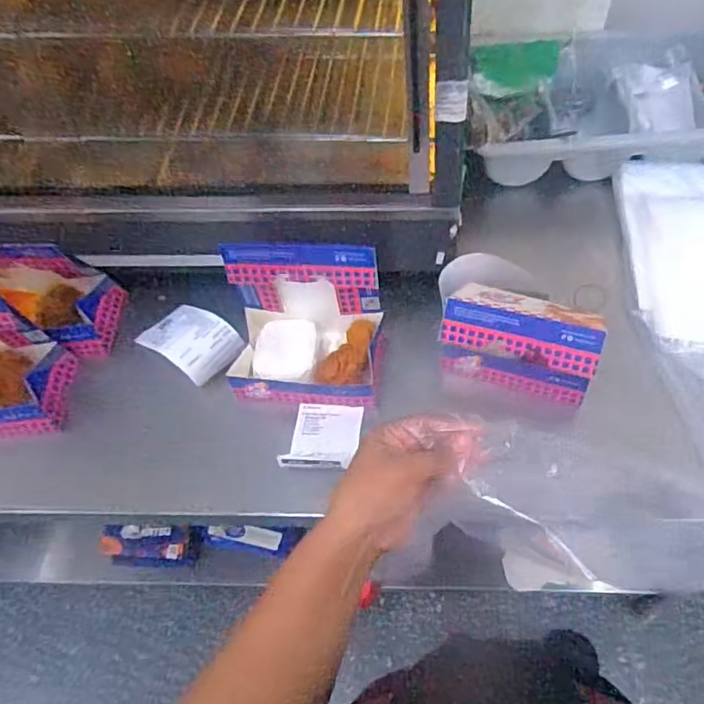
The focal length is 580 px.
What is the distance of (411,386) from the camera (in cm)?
82.1

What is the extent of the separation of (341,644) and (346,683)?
23mm

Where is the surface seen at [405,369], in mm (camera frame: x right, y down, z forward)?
(79, 27, 814)

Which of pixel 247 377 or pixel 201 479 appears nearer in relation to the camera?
pixel 247 377

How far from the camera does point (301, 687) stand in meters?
0.356

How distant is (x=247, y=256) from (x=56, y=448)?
0.502 meters

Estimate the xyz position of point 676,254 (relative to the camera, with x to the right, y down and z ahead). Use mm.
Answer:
(431, -128, 731)

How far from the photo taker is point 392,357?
81.2 centimetres

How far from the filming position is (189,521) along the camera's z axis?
1.237 metres

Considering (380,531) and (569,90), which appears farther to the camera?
(569,90)

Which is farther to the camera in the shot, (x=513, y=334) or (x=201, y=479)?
(x=201, y=479)

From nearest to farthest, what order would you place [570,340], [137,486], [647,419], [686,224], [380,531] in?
[380,531] → [570,340] → [647,419] → [686,224] → [137,486]

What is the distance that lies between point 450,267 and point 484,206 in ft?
0.800

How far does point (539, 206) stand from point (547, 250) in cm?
9.9

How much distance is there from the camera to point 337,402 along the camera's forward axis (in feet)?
2.300

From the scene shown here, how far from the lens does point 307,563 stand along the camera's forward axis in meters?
0.390

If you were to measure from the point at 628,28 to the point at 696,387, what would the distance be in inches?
25.91

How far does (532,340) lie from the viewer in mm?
612

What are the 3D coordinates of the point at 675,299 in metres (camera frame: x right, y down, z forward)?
(0.421, -0.067, 0.712)

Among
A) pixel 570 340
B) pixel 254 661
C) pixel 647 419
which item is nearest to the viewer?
pixel 254 661

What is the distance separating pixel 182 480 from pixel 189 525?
0.182m

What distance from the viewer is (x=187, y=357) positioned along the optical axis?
0.721m

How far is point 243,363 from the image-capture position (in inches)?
28.67
